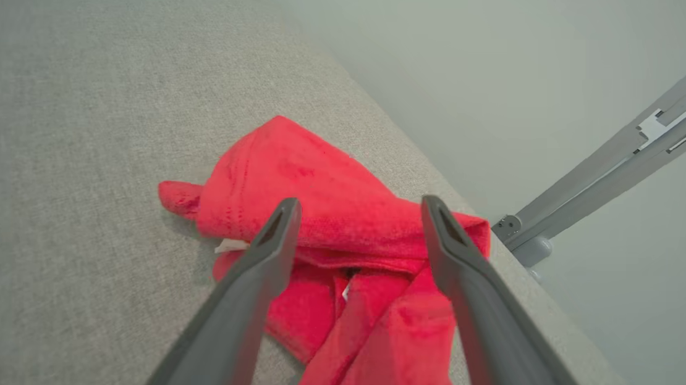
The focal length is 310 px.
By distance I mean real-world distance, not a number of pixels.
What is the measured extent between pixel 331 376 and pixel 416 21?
2.160 feet

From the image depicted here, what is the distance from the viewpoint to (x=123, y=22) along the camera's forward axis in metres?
0.29

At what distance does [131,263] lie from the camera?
163 millimetres

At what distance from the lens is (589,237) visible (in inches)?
19.55

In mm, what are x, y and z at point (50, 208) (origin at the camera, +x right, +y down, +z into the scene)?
(-161, 9, 166)

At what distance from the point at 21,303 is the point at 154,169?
0.311 feet

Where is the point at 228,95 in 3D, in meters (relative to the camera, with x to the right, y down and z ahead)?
(-0.102, -0.087, 0.271)

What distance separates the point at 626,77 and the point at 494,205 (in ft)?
0.95

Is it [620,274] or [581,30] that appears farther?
[620,274]

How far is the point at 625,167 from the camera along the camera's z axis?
432 millimetres

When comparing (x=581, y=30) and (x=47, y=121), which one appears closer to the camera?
(x=47, y=121)

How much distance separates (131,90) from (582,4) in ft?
1.86

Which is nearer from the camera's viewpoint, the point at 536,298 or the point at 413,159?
the point at 536,298

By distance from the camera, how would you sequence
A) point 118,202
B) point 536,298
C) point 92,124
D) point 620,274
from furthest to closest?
point 620,274, point 536,298, point 92,124, point 118,202

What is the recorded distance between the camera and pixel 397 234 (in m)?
0.15

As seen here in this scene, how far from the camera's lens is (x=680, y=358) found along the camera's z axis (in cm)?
43.6

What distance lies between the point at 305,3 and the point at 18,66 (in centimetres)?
77.9

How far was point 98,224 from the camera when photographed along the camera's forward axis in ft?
0.55

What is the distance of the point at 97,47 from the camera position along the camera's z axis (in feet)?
0.83

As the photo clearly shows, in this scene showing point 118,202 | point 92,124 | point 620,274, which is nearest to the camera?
point 118,202

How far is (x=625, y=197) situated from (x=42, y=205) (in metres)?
0.66

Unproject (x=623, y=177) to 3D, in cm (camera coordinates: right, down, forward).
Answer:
(42.1, -2.2, 43.8)

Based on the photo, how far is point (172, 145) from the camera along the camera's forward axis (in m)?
0.22
